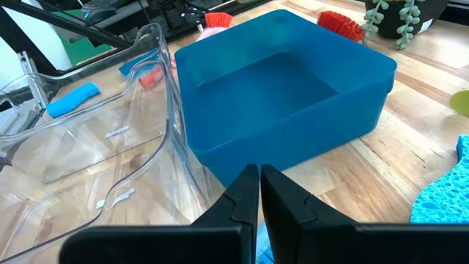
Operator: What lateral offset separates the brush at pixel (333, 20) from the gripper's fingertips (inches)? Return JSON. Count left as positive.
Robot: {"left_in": -5.2}
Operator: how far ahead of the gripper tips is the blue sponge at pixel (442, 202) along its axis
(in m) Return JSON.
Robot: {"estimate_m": 0.040}
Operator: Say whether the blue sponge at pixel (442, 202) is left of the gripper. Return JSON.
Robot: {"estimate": false}
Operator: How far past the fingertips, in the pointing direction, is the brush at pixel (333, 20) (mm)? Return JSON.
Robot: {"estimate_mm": 298}
